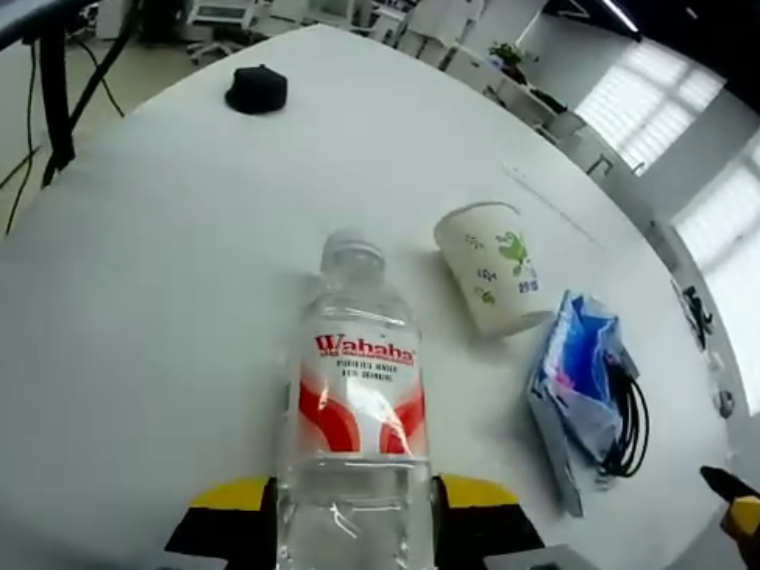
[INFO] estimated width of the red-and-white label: 4.3 centimetres
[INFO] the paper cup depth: 19.5 centimetres
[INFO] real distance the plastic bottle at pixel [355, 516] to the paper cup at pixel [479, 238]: 17.6 centimetres
